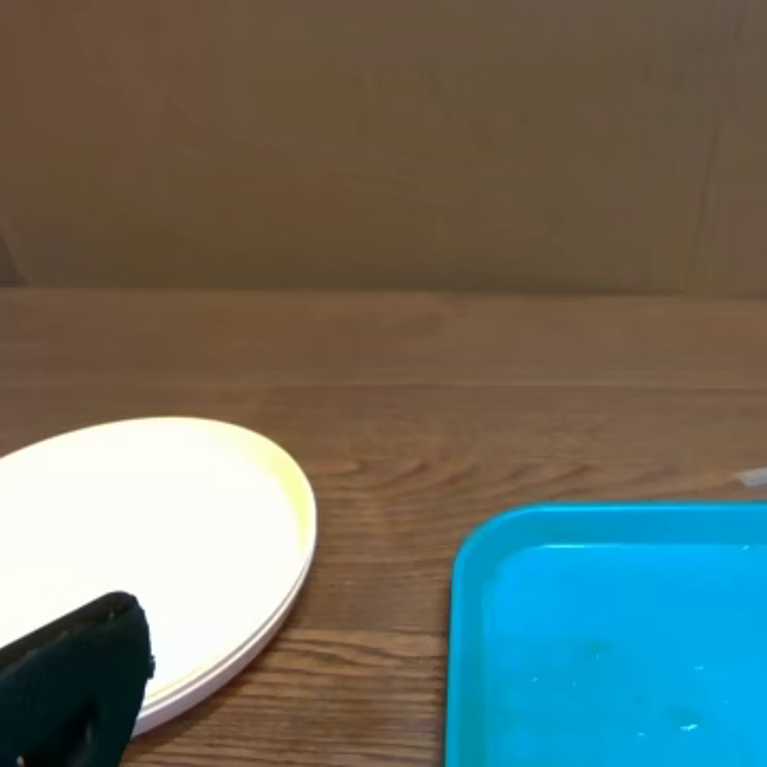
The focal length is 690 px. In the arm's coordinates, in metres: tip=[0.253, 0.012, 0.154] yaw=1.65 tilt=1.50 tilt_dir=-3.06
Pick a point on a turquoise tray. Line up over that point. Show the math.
Turquoise tray: at (640, 608)
Where the gripper would land: below the image
Gap right in the image: about 0.072 m
Gap up in the image: about 0.152 m
Image right, in the arm's axes = (cos(yaw), sin(yaw)) = (cos(1.65), sin(1.65)) = (-0.079, 0.997)
Image up, in the arm's axes = (-sin(yaw), cos(yaw)) = (-0.997, -0.079)
Move = gap right * image right + gap up * image up = 0.072 * (-0.079, 0.997) + 0.152 * (-0.997, -0.079) = (-0.157, 0.060) m
New position = tip + move = (0.253, 0.012) + (-0.157, 0.060) = (0.096, 0.072) m
Distance to move = sqrt((-0.157)^2 + 0.060^2) = 0.168 m
Lined up already (within 0.02 m)? 0.168 >= 0.02, so no
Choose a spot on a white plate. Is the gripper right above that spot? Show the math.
White plate: at (152, 508)
Where the gripper would land: below the image
Gap right in the image: about -0.170 m
Gap up in the image: about 0.210 m
Image right, in the arm's axes = (cos(yaw), sin(yaw)) = (cos(1.65), sin(1.65)) = (-0.079, 0.997)
Image up, in the arm's axes = (-sin(yaw), cos(yaw)) = (-0.997, -0.079)
Move = gap right * image right + gap up * image up = -0.170 * (-0.079, 0.997) + 0.210 * (-0.997, -0.079) = (-0.196, -0.186) m
New position = tip + move = (0.253, 0.012) + (-0.196, -0.186) = (0.057, -0.174) m
Distance to move = sqrt((-0.196)^2 + (-0.186)^2) = 0.270 m
Lined up (within 0.02 m)? 0.270 >= 0.02, so no
